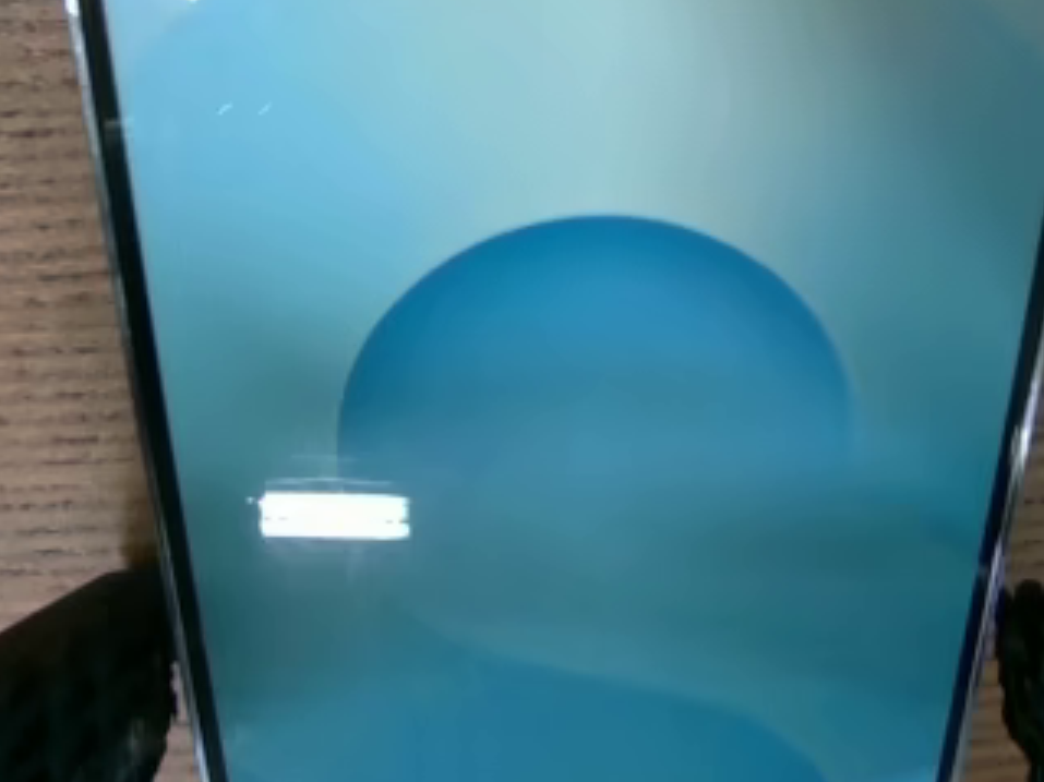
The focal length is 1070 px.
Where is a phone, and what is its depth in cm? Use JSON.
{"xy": [594, 109], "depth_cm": 7.5}
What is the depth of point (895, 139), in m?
0.078
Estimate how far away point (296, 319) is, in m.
0.080
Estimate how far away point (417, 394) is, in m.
0.083
